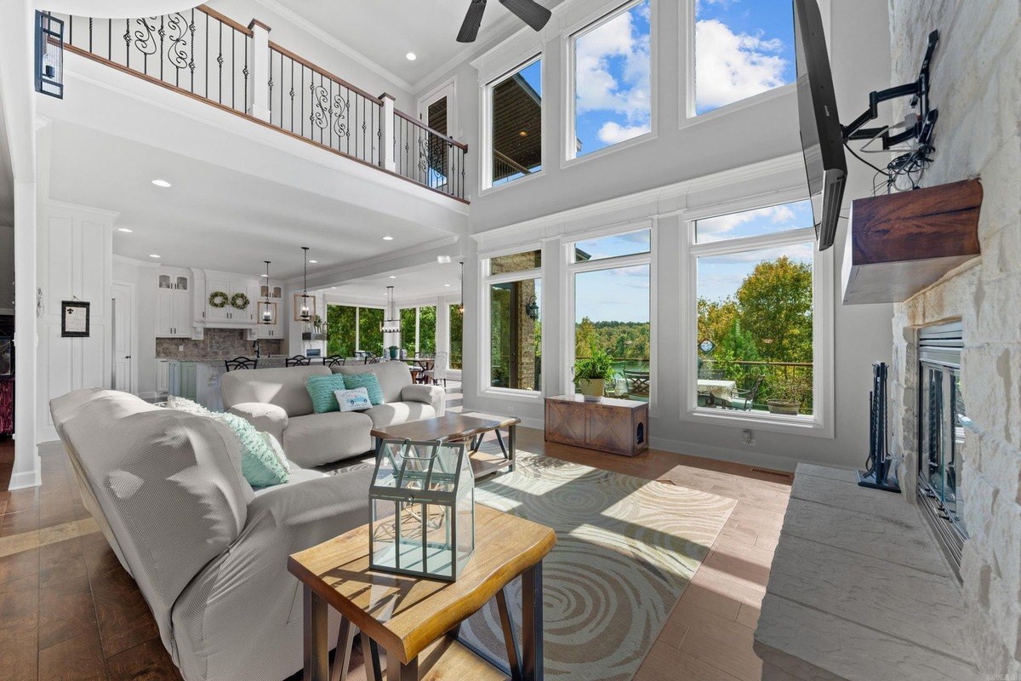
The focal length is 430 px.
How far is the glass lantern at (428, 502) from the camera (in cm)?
100.8
